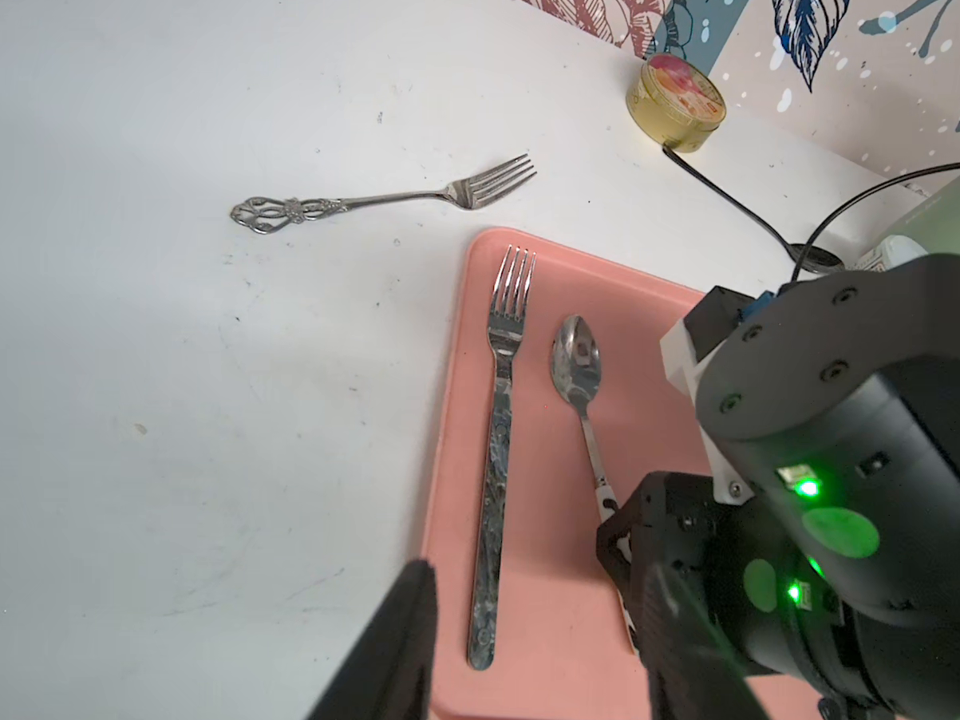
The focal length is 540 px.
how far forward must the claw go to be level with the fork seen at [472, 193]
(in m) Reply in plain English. The gripper's remaining advance to be level with the fork seen at [472, 193] is 0.325 metres.
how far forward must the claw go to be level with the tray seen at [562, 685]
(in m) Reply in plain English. The gripper's remaining advance to be level with the tray is 0.084 metres.
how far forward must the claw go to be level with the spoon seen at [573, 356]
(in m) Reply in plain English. The gripper's remaining advance to be level with the spoon seen at [573, 356] is 0.223 metres.
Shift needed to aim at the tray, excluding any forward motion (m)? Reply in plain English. Lining the jaws up with the tray requires a translation of 0.009 metres right and 0.188 metres down.
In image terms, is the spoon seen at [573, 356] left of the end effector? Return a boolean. false
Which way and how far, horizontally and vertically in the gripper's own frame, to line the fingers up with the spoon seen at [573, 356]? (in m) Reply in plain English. The in-plane displacement from the gripper axis to the spoon seen at [573, 356] amounts to 0.018 metres right and 0.107 metres down.
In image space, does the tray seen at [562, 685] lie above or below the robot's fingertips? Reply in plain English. The tray seen at [562, 685] appears below the robot's fingertips in the camera image.
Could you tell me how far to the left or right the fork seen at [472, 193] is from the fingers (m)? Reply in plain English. Measured sideways from the fingers, the position of the fork seen at [472, 193] is 0.055 metres left.
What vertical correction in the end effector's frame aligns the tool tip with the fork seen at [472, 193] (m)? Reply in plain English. The up/down move of the end effector in its own frame that lines it up with the fork seen at [472, 193] is 0.040 metres down.
